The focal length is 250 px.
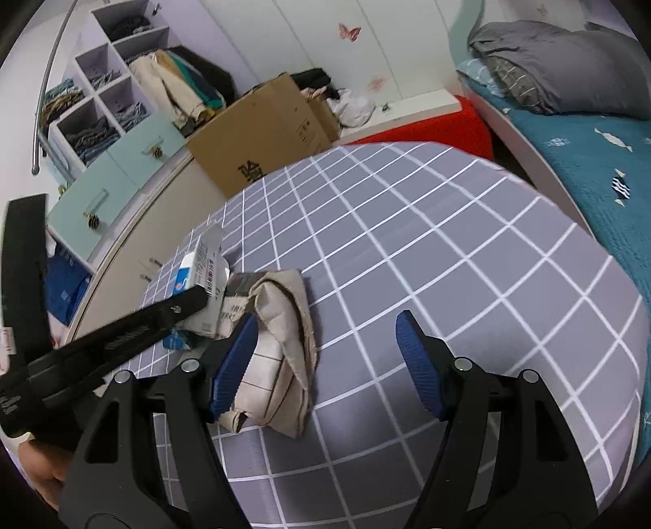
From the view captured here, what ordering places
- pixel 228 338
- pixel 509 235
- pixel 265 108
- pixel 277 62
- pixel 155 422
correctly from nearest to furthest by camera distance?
pixel 228 338, pixel 509 235, pixel 155 422, pixel 265 108, pixel 277 62

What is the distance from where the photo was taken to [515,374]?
7.7 centimetres

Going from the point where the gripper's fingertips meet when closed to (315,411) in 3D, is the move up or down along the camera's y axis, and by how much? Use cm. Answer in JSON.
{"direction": "down", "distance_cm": 4.9}

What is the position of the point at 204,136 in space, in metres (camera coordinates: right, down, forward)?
(-0.490, -0.456, 0.842)

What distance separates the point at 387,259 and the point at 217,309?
0.133 meters

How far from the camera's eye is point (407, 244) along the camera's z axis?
0.516 ft

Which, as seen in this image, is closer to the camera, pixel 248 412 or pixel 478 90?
pixel 248 412

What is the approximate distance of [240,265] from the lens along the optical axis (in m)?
0.241

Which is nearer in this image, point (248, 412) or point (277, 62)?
point (248, 412)

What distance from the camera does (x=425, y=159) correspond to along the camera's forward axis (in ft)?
0.675

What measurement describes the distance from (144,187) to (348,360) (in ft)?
3.530

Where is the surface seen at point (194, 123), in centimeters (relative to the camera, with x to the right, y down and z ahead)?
(-66.8, -64.0, 102.0)

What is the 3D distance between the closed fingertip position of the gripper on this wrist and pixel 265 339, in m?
0.046

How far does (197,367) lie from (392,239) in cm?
13.9

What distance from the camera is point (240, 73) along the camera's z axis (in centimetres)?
114.1

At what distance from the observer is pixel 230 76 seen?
1104 millimetres

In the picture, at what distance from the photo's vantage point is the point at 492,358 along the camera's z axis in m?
0.089

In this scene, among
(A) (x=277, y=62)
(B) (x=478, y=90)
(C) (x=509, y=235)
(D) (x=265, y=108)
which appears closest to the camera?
(C) (x=509, y=235)

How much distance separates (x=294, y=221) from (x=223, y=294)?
0.316 feet

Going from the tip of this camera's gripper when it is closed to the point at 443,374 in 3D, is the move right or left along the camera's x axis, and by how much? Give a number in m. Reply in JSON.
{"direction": "right", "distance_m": 0.036}

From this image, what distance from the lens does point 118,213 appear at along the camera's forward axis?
70.3 centimetres

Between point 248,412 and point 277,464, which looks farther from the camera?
point 248,412

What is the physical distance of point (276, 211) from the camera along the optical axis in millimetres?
275

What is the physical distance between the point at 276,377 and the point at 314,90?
4.212 feet

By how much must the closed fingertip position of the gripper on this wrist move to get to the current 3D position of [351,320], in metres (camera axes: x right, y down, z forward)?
(0.013, 0.004, 0.013)

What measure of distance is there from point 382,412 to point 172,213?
99.4cm

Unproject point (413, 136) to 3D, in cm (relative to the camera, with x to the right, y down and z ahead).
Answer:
(40.7, -53.5, 104.0)
